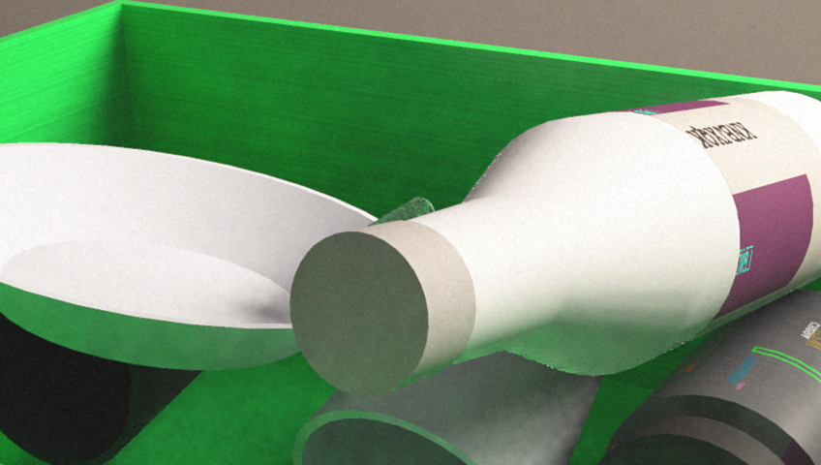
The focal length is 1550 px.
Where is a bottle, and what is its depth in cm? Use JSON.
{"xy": [578, 247], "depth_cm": 31.7}
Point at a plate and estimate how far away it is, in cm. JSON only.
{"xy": [156, 254], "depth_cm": 47.7}
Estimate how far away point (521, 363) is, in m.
0.419
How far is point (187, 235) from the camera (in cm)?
49.2
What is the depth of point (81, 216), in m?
0.483
